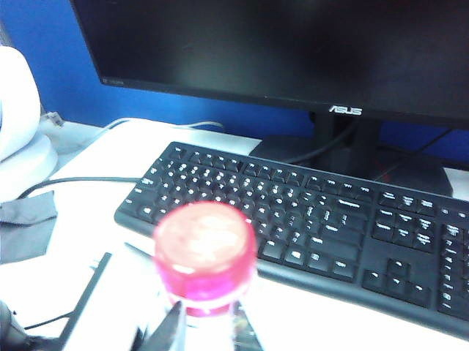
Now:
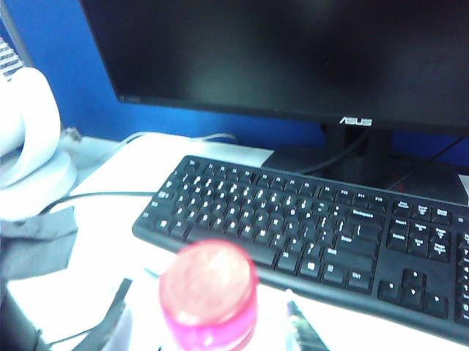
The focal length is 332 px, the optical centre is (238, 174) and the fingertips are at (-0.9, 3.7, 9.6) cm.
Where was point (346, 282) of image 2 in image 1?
[331, 270]
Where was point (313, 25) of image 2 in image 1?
[302, 15]
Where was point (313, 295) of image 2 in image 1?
[297, 283]
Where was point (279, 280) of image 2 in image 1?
[263, 268]
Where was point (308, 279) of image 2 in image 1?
[293, 267]
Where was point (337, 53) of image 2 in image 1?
[328, 40]
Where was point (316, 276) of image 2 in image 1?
[301, 264]
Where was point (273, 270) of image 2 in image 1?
[258, 258]
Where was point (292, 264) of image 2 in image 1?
[278, 252]
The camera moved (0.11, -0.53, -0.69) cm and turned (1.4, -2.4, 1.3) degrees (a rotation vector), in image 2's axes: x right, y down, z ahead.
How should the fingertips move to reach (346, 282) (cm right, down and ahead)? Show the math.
Match in image 1: (331, 270)
Lens distortion: small
With the camera's turn undone = (331, 270) rotated by (-1.4, 2.4, -1.3) degrees = (349, 278)
Disparity in y = 278 - 282 = -4 px, too small to triangulate
Depth ~ 33.0 cm
Right of the camera = (x - centre x) * depth / focal length = (346 - 238) * 33.0 / 332 = 10.7 cm
Down from the camera = (y - centre y) * depth / focal length = (282 - 174) * 33.0 / 332 = 10.7 cm
Offset = (right, down, depth) - fingertips = (10.7, 10.7, 33.0) - (-0.9, 3.7, 9.6) = (11.6, 7.0, 23.4) cm
Would closing now pinch that exact spot? no
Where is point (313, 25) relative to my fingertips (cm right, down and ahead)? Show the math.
Match in image 1: (302, 15)
Lens distortion: small
With the camera's turn undone = (302, 15) rotated by (-1.4, 2.4, -1.3) degrees = (312, 22)
Disparity in y = 22 - 25 = -3 px, too small to triangulate
Depth ~ 29.3 cm
Right of the camera ~ 6.5 cm
Down from the camera ~ -13.0 cm
Offset = (right, down, depth) - fingertips = (6.5, -13.0, 29.3) - (-0.9, 3.7, 9.6) = (7.4, -16.7, 19.7) cm
Would closing now pinch that exact spot? no
